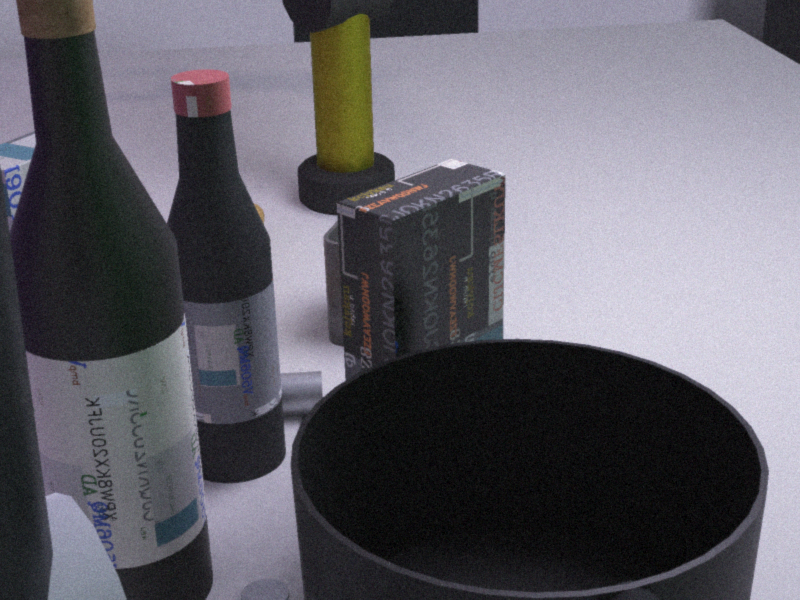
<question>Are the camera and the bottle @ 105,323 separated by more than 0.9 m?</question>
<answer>no</answer>
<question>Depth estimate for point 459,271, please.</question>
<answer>0.621 m or so.</answer>
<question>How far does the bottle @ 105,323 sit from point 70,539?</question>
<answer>I get 0.136 m.</answer>
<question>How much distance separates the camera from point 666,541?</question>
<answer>I'd estimate 0.609 m.</answer>
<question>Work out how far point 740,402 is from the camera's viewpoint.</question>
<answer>Looks like 0.776 m.</answer>
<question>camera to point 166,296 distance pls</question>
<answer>About 0.538 m.</answer>
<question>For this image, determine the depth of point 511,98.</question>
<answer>1.407 m.</answer>
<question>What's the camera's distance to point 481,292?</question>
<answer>0.640 m from the camera.</answer>
